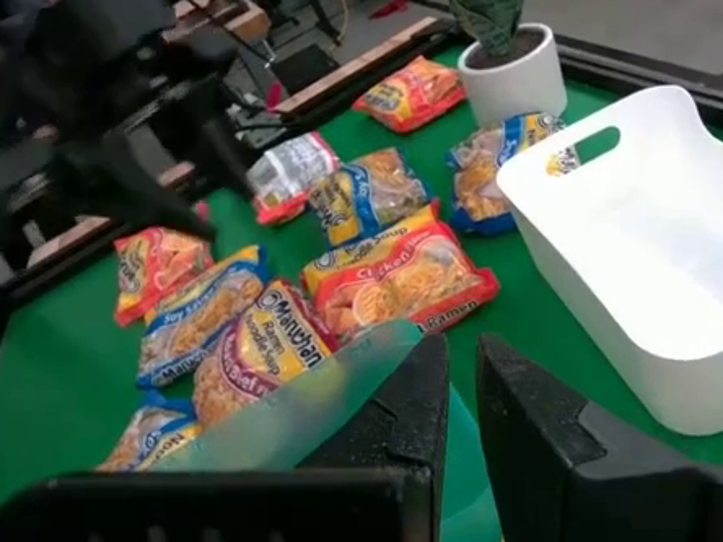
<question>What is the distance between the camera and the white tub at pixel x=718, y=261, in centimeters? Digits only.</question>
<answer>29.9</answer>
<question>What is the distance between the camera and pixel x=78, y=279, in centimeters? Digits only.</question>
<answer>74.1</answer>
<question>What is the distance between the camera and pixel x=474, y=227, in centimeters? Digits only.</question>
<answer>42.0</answer>
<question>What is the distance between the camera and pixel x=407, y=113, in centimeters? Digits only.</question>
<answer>60.8</answer>
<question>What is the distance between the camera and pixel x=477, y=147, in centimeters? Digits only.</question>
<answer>47.1</answer>
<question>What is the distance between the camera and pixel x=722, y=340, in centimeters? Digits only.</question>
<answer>27.1</answer>
